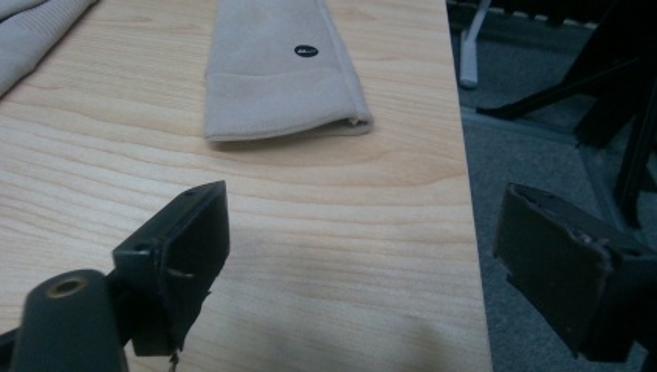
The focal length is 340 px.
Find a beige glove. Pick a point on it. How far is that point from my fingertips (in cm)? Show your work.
Where the fingertips would meet: pixel (354, 205), depth ≈ 11.2 cm
Beige glove: pixel (284, 89), depth ≈ 18.0 cm
Forward = object depth - fingertip depth = 18.0 - 11.2 = 6.8 cm
Right of the fingertips ≈ -3.2 cm
Down from the fingertips ≈ -5.8 cm
Distance = √(forward² + right² + down²) = √(6.8² + (-3.2)² + (-5.8)²) = 9.5 cm
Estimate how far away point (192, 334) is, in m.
0.109
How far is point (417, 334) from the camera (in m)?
0.113
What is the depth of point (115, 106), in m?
0.181
